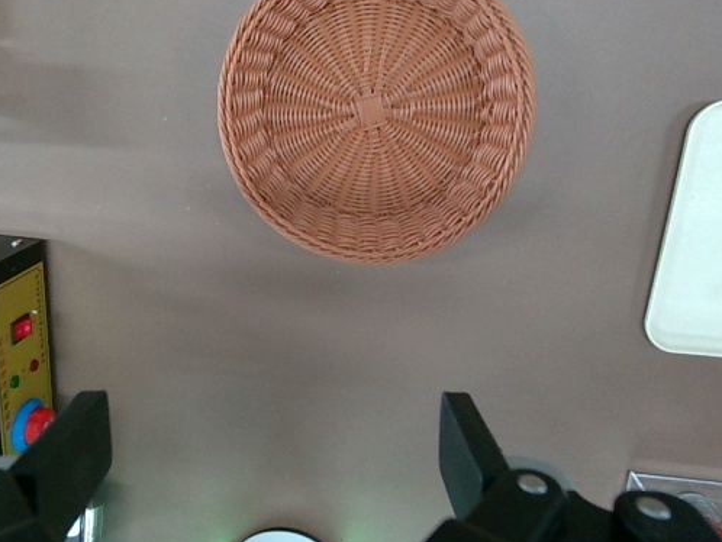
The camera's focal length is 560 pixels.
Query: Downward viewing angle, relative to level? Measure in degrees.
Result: 70
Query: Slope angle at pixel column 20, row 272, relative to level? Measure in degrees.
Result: 90
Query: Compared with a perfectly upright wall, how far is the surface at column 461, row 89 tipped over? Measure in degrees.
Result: 87
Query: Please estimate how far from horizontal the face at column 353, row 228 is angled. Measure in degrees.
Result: 55
